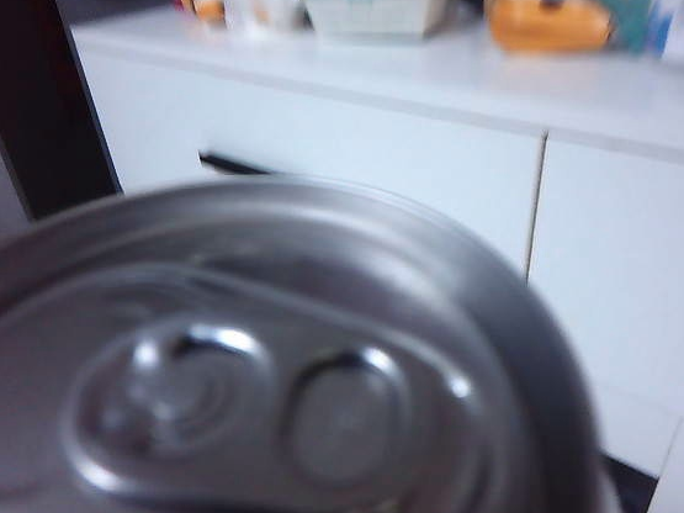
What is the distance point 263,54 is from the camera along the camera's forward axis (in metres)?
0.538

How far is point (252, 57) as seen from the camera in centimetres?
53.5

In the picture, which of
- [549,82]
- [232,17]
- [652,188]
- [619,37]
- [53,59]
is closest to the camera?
[652,188]

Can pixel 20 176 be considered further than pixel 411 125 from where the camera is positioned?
Yes

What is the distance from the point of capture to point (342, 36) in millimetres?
549

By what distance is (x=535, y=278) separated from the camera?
1.417 ft

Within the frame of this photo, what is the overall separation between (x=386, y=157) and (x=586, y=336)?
0.214m

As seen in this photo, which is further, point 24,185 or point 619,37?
point 24,185

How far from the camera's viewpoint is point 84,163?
2.037 meters

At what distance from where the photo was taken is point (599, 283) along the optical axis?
0.399 m

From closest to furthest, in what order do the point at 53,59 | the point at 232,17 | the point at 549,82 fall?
1. the point at 549,82
2. the point at 232,17
3. the point at 53,59

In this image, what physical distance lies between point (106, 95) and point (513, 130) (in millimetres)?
553

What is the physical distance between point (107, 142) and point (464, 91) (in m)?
0.565

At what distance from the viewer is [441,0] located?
1.756 ft

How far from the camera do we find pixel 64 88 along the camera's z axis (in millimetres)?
1892

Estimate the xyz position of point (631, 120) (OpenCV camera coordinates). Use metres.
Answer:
(0.175, -0.082, 0.336)

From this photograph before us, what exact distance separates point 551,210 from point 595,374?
0.466ft

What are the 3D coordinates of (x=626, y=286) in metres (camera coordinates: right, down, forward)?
(0.199, 0.021, 0.387)

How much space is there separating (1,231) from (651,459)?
254.6 cm

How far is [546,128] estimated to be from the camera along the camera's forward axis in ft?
1.220

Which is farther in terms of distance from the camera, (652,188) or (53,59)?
(53,59)

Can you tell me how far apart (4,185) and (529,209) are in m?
2.422

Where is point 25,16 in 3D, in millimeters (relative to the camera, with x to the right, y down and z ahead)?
(-945, -716, 1719)
